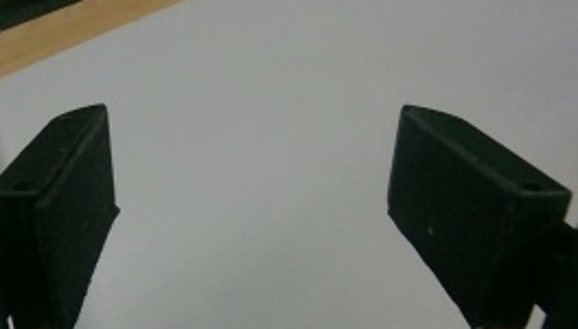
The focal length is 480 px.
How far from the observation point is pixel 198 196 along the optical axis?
0.30 metres

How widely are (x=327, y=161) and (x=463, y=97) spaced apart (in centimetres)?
12.8

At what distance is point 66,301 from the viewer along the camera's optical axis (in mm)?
77

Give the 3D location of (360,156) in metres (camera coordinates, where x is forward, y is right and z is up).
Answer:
(0.334, 0.047, 0.005)

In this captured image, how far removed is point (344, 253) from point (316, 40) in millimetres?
213

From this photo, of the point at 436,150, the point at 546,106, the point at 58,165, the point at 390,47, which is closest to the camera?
the point at 58,165

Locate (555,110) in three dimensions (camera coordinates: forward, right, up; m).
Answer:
(0.381, 0.194, 0.040)

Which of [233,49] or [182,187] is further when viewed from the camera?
[233,49]

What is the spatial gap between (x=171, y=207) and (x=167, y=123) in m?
0.08

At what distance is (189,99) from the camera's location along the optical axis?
0.36 m

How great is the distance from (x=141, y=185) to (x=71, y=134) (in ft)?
0.72

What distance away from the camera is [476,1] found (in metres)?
0.48

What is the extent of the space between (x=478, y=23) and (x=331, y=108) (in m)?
0.19

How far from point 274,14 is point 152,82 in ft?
0.47

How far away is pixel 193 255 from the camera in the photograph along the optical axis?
271 millimetres

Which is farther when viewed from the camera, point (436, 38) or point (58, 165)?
point (436, 38)

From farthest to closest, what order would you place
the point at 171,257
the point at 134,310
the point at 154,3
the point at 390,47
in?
the point at 154,3, the point at 390,47, the point at 171,257, the point at 134,310

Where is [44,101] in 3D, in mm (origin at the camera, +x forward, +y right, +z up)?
(346, -189, 49)

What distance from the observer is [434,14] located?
46.4 cm

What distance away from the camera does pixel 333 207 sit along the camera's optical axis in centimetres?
30.3

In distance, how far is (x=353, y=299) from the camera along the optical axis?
0.861 feet

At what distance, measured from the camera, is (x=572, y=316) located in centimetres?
7.7

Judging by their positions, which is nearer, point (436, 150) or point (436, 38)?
point (436, 150)
